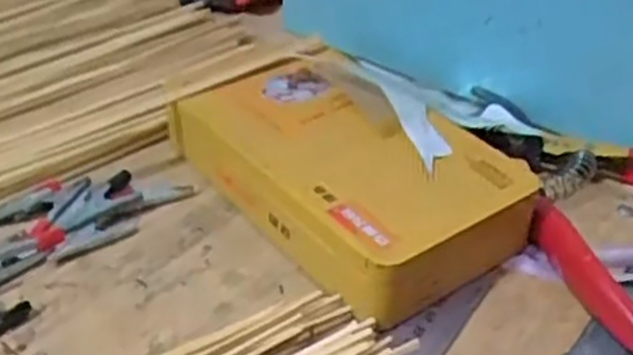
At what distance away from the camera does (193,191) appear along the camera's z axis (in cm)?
41.5

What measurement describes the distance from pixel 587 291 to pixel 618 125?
0.192 meters

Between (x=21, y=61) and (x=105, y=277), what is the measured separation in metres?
0.198

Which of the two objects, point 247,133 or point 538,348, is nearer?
point 538,348

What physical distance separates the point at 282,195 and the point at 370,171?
0.043m

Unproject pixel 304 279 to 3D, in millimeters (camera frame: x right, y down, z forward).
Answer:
(-5, 47, 368)

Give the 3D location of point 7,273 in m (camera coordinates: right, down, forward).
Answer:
(-0.134, 0.041, 0.357)

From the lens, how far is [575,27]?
45.3 cm

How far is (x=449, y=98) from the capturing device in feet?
1.612

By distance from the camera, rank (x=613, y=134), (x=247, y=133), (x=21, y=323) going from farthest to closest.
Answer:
(x=613, y=134)
(x=247, y=133)
(x=21, y=323)

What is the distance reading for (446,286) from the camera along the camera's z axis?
0.371m

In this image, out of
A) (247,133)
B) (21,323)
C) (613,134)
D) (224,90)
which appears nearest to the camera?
(21,323)

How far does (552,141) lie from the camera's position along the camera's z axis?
0.435 meters

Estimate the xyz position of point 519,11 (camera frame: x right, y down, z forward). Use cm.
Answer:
(11.7, -9.5, 45.2)

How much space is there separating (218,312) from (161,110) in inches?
5.56

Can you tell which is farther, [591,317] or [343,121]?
[343,121]

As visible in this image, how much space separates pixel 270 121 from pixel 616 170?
0.192m

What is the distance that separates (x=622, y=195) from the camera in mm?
433

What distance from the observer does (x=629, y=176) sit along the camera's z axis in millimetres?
434

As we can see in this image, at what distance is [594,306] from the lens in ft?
1.156

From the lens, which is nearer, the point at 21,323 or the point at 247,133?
the point at 21,323

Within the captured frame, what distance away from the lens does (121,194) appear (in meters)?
0.398

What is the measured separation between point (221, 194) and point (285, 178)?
0.195 feet
